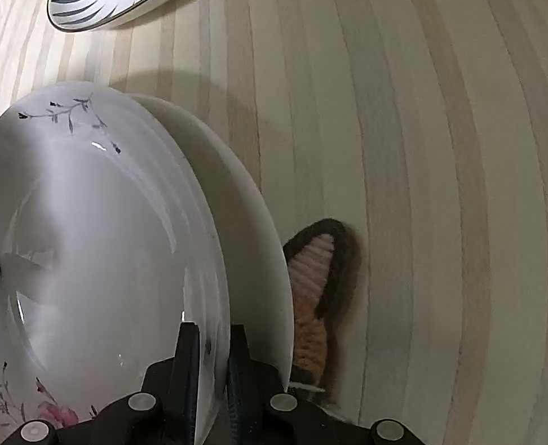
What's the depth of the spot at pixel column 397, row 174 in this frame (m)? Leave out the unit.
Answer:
0.130
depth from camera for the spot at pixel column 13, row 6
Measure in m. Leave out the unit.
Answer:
0.271
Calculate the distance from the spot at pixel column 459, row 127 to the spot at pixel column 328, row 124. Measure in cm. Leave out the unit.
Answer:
5.5
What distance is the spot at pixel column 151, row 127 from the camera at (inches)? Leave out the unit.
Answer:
4.2
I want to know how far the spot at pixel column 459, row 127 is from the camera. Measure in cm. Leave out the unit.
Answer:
12.3
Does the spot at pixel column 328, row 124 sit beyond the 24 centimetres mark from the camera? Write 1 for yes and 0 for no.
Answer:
0
